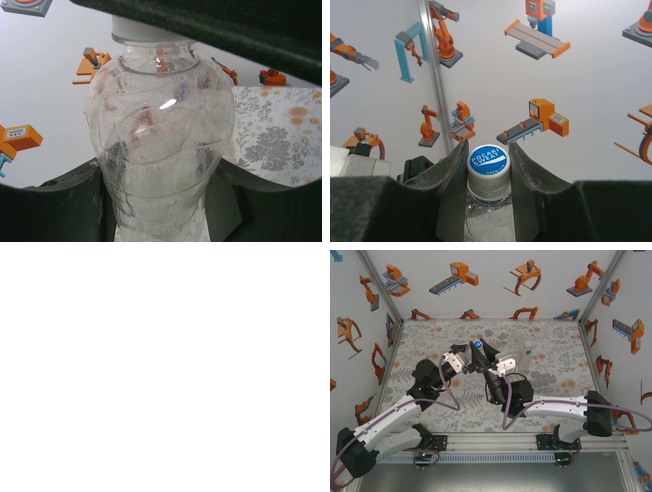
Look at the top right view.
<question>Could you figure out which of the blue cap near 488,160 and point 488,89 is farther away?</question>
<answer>Point 488,89 is deeper.</answer>
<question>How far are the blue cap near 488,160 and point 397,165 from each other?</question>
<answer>Around 0.703 m, point to point.</answer>
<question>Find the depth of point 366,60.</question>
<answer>Around 0.607 m.</answer>
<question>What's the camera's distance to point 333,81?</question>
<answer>Roughly 0.536 m.</answer>
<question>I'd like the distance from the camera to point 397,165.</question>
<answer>Its depth is about 0.724 m.</answer>
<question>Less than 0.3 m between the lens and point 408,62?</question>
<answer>No.</answer>
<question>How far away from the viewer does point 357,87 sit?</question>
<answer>About 0.588 m.</answer>
